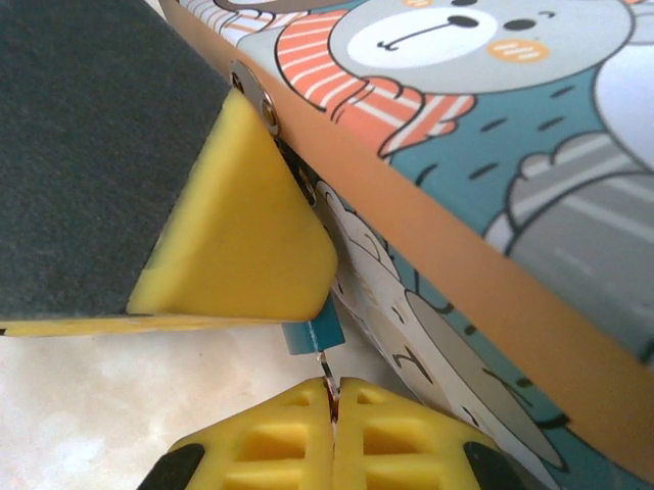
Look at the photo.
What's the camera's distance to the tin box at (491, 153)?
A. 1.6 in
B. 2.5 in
A
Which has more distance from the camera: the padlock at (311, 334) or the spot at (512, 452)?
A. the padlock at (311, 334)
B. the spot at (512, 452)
A
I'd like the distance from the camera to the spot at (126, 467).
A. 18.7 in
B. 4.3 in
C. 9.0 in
B
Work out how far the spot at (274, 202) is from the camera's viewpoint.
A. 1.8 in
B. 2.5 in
B
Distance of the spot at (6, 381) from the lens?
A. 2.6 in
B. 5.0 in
B
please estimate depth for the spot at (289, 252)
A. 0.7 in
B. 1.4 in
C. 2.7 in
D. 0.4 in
C
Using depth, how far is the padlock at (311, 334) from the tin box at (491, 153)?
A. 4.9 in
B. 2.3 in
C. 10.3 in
B
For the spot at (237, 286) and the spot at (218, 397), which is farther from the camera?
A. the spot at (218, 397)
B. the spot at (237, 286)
A
